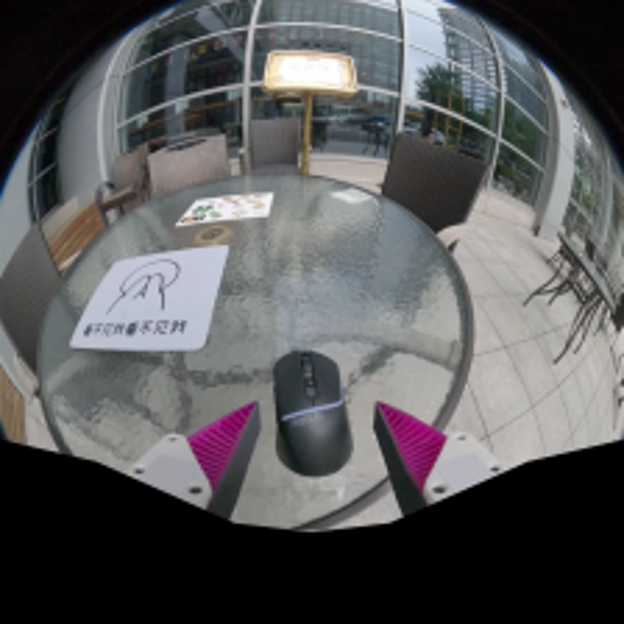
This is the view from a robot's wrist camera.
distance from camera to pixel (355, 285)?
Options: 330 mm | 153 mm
330 mm
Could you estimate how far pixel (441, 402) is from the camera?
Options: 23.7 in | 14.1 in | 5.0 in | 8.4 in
8.4 in
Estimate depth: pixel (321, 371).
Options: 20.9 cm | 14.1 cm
20.9 cm
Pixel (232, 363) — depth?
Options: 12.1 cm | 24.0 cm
24.0 cm
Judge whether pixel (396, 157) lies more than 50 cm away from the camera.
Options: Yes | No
Yes
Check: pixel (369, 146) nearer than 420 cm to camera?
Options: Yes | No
Yes
